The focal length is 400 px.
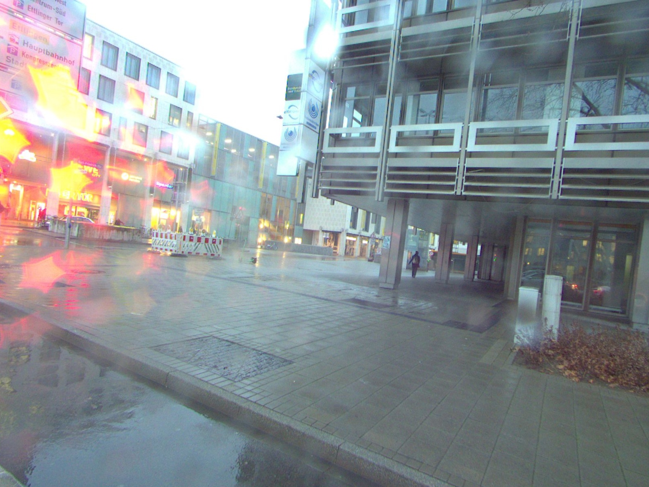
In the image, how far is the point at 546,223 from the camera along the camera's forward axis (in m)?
14.1

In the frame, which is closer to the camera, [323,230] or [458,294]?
[458,294]

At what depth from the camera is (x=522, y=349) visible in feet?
22.2

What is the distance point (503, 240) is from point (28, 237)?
29.0 meters

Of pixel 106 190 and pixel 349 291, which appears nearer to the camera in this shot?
pixel 349 291

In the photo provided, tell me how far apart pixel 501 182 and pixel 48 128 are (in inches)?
1754

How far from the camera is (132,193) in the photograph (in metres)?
51.8

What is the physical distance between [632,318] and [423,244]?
109ft

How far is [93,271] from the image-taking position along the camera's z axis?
11.1 metres

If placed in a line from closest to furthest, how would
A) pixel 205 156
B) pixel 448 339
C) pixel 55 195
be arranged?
1. pixel 448 339
2. pixel 55 195
3. pixel 205 156

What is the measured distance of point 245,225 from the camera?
1010 inches

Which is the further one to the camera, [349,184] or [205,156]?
[205,156]

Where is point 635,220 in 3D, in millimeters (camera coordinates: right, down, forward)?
(10167, -714, 12648)

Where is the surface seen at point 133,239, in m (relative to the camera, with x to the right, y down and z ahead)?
(-12.34, -0.26, 26.54)

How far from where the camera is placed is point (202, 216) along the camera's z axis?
21871mm

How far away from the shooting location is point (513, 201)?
11.8 metres

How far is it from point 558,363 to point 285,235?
71.1 m

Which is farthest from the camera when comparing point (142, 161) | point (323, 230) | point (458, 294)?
point (323, 230)

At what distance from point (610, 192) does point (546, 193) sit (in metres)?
1.53

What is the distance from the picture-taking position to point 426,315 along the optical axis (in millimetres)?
9454

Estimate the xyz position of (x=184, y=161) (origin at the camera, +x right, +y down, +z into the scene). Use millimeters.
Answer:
(-18264, -10320, 53674)

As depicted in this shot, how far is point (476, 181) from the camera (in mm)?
12325

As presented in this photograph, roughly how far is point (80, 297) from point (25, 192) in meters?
53.5
